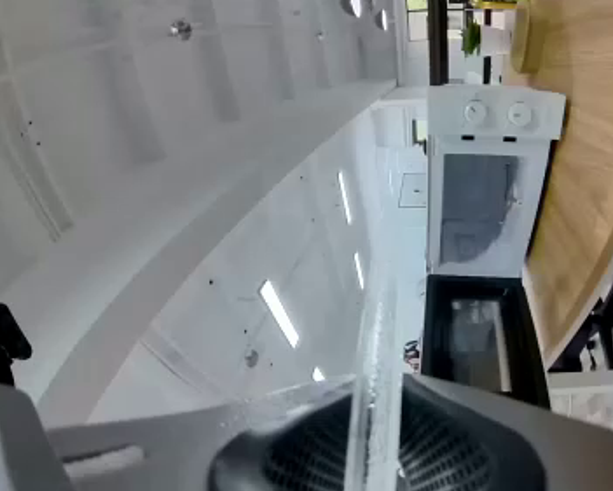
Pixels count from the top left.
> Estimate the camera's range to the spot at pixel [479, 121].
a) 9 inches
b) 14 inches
b
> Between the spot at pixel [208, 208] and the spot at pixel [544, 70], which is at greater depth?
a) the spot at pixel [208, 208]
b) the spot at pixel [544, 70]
a
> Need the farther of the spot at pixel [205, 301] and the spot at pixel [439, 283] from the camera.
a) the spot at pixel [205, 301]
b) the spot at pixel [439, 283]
a
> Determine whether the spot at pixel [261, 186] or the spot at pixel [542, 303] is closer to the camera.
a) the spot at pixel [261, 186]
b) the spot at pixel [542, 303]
b
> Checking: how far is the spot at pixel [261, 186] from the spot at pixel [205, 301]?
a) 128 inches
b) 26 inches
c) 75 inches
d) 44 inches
c
